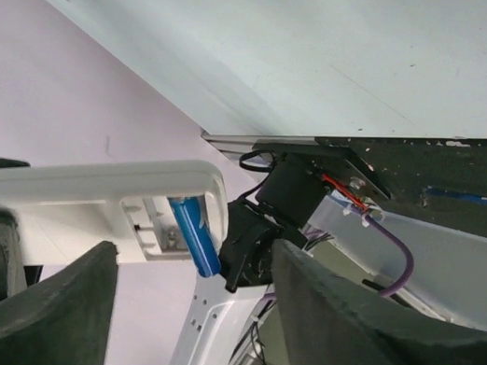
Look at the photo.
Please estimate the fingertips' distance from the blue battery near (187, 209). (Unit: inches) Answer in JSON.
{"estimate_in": 0.7}
